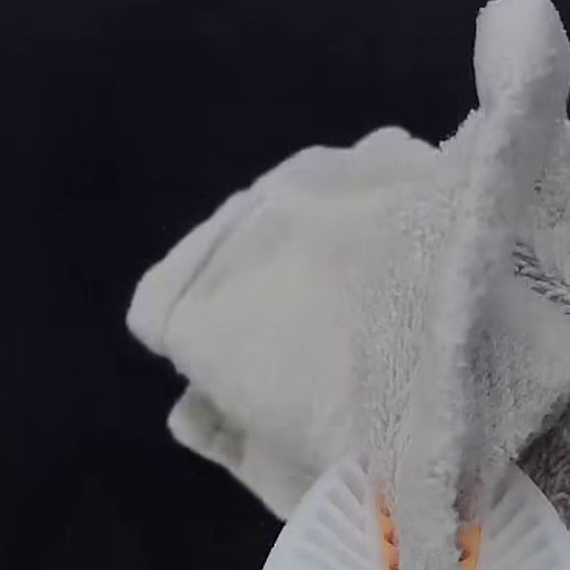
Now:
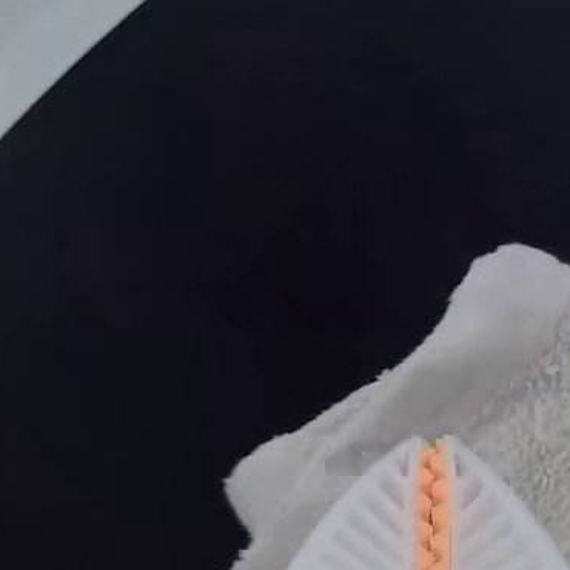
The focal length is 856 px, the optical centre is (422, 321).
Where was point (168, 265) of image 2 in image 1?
[7, 195]
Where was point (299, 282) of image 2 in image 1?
[104, 185]
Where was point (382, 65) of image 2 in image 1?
[154, 2]
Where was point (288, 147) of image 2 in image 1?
[87, 82]
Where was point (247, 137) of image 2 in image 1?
[55, 81]
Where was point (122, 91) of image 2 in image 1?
out of view
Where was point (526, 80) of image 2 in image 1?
out of view
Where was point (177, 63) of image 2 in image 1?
out of view
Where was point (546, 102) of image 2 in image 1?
[278, 9]
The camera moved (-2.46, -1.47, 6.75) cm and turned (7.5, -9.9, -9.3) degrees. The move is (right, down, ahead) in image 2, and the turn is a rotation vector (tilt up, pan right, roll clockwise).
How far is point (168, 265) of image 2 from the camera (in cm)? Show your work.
Same point in image 1: (7, 195)
Lens distortion: too large to triangulate
Estimated depth ≈ 30.1 cm
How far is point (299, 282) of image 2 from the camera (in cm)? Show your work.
Same point in image 1: (104, 185)
Lens distortion: too large to triangulate
Estimated depth ≈ 26.6 cm
